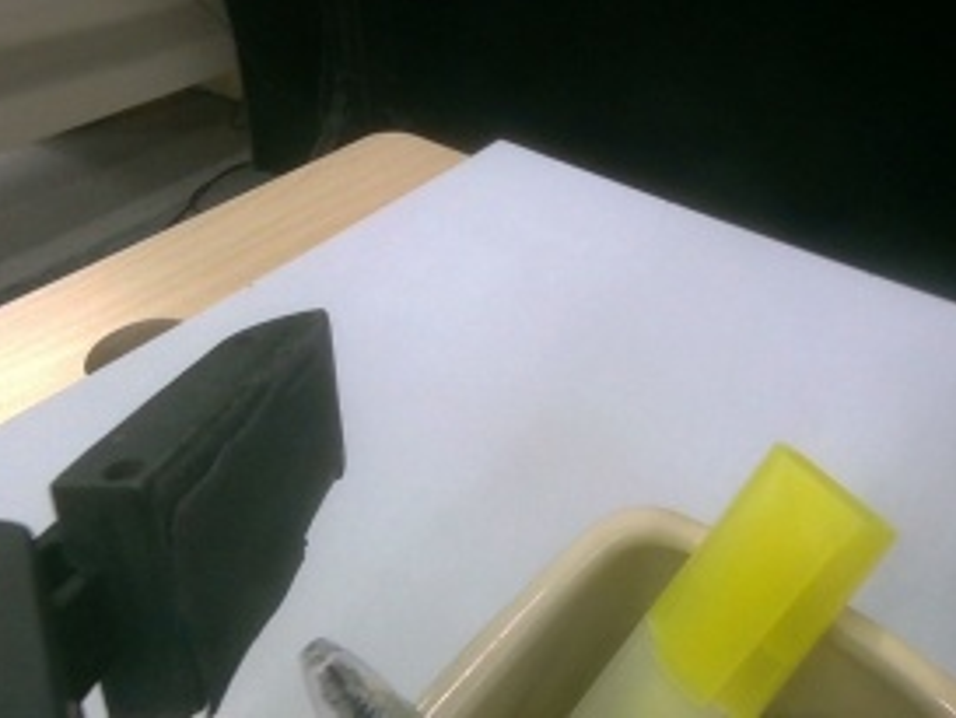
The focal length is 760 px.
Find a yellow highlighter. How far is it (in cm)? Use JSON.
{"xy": [761, 590], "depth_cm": 12.2}
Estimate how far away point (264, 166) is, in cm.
149.0
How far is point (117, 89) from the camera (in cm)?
138.8
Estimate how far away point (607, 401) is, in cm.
32.1
